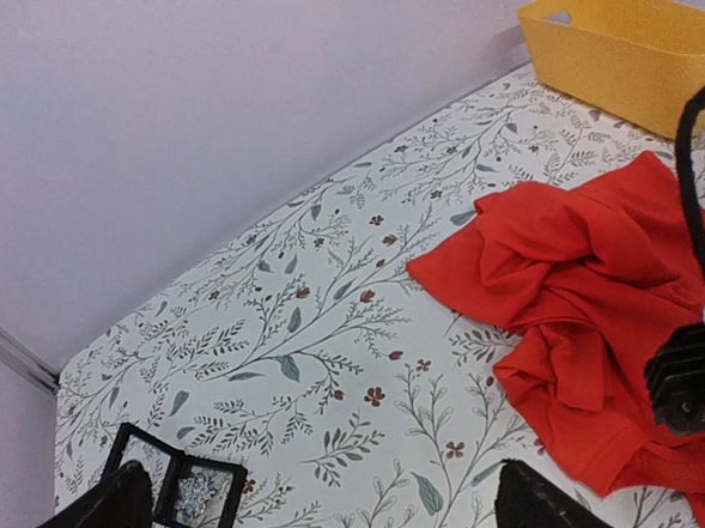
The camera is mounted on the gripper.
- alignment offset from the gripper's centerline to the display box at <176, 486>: left: 129 mm and down: 207 mm
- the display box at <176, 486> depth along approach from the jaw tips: 140 mm
